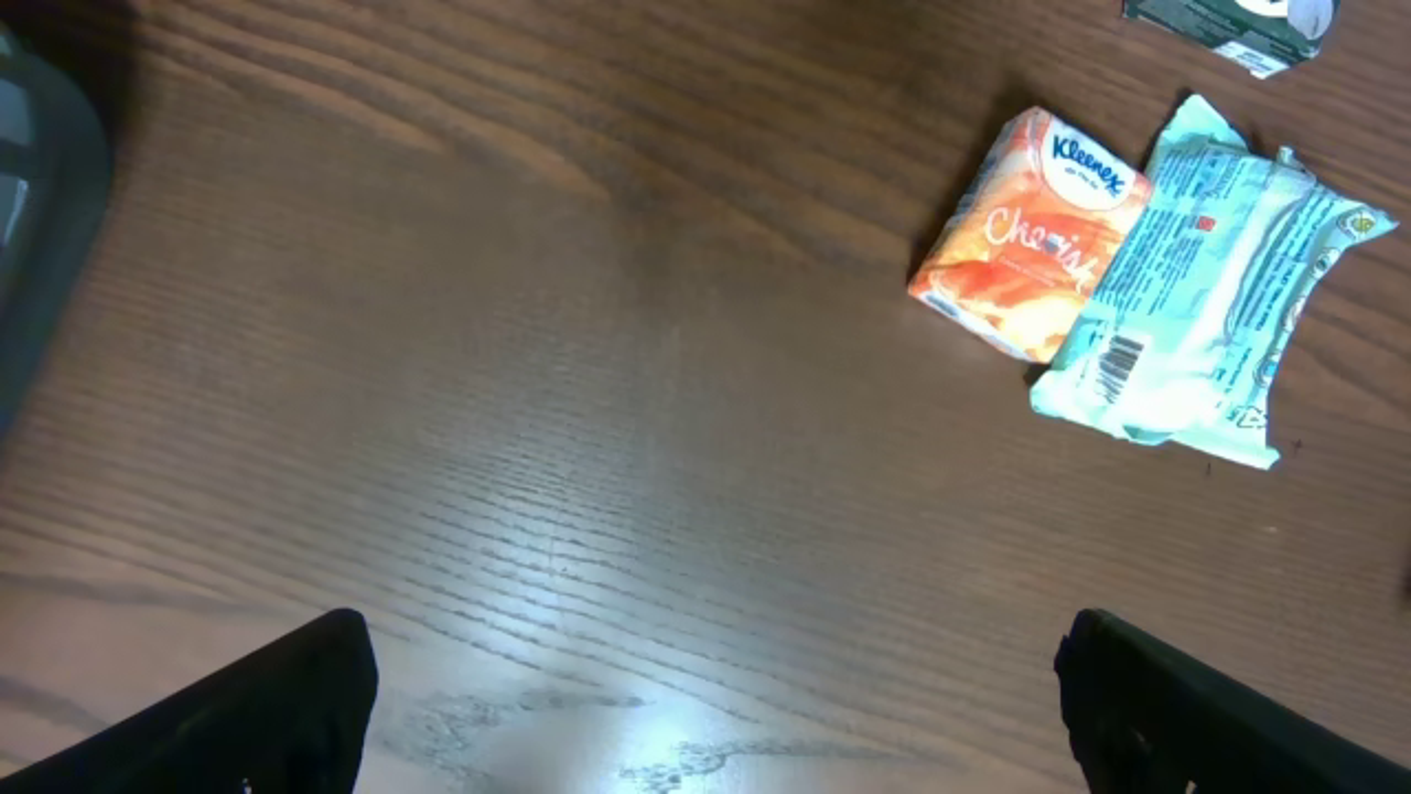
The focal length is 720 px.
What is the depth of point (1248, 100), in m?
0.275
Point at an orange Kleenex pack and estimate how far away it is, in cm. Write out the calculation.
Location: (1030, 234)
Edges: (973, 332), (1091, 140)
Span in the image = √((1091 - 973)² + (332 - 140)²) = 225 px
Real span ≈ 7.4 cm
Depth = focal length · real span / span in the image = 720 · 7.4 / 225 = 23.7 cm
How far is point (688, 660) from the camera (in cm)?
27.8
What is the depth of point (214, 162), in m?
0.248
